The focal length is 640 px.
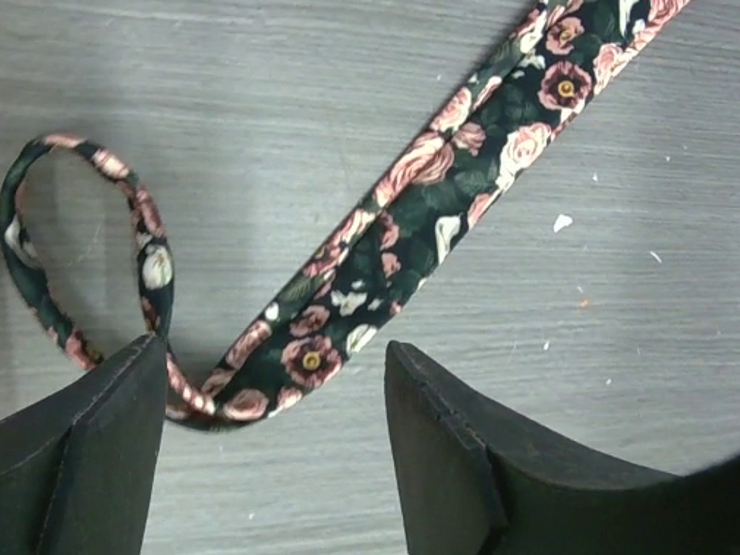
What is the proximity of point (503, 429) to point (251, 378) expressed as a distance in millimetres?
173

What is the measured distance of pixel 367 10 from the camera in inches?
10.25

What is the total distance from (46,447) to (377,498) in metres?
0.257

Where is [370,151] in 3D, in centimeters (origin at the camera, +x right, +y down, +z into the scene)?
(-0.1, -5.4, 27.4)

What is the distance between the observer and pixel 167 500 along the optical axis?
27.0 centimetres

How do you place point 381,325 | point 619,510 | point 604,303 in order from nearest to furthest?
point 619,510 → point 381,325 → point 604,303

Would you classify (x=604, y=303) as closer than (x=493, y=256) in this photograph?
No

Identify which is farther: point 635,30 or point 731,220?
point 731,220

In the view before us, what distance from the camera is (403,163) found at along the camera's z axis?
27.9 centimetres

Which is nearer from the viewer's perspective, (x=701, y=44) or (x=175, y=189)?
(x=175, y=189)

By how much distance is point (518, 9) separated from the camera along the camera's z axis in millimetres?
289

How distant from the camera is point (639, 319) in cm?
35.8

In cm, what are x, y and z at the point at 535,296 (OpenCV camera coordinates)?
(8.0, 0.9, 32.7)

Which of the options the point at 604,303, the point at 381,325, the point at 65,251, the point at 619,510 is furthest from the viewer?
the point at 604,303

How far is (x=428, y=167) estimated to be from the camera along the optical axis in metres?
0.279

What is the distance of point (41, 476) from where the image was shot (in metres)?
0.070

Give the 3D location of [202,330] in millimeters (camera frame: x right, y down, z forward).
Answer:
(-71, 22, 260)

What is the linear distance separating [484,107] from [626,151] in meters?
0.090

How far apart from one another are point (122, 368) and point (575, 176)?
0.258m

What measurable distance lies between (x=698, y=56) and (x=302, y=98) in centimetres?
20.7

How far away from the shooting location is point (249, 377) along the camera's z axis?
0.834 ft

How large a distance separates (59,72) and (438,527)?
204 mm

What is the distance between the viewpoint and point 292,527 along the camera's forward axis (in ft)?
0.979
